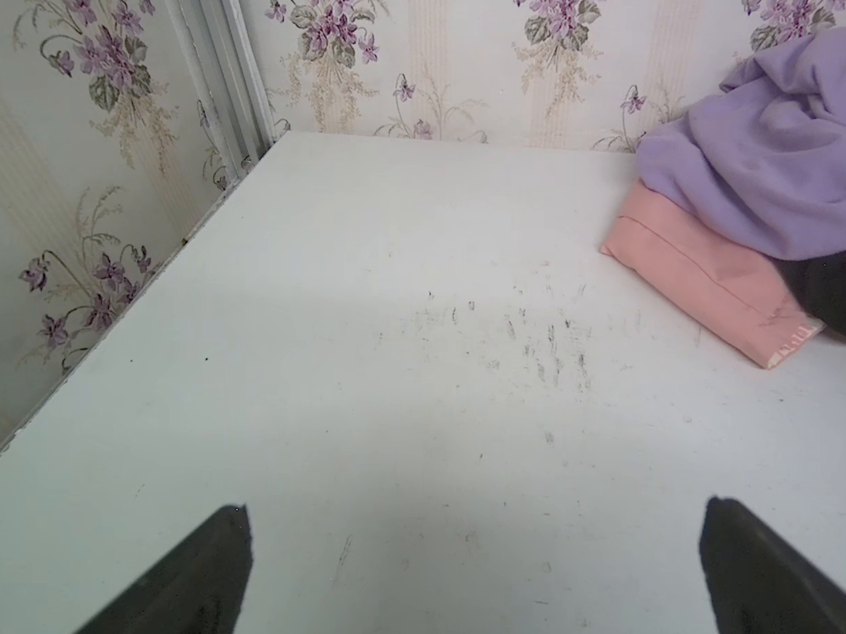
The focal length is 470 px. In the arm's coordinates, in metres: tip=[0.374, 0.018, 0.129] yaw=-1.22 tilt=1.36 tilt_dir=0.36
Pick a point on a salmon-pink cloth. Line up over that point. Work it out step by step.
Salmon-pink cloth: at (720, 281)
Going straight down, the gripper lands: below the picture
Gap right in the picture ≈ 0.155 m
Gap up in the picture ≈ 0.183 m
Picture right, in the arm's axes = (cos(yaw), sin(yaw)) = (cos(-1.22), sin(-1.22)) = (0.344, -0.939)
Picture up, in the arm's axes = (-sin(yaw), cos(yaw)) = (0.939, 0.344)
Move = gap right · picture right + gap up · picture up = 0.155 · (0.344, -0.939) + 0.183 · (0.939, 0.344) = (0.225, -0.083) m
New position = tip + move = (0.374, 0.018) + (0.225, -0.083) = (0.599, -0.065) m
Distance to move = √(0.225² + (-0.083)²) = 0.240 m
Lined up before moving (within 0.02 m)? 0.240 ≥ 0.02, so no
